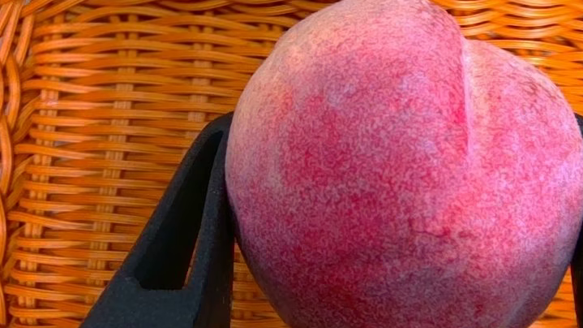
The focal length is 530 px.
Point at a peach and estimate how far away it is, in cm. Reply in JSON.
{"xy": [406, 153], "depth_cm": 7.8}
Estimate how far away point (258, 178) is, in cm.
8.7
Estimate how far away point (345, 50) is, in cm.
8.5
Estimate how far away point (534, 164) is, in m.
0.085
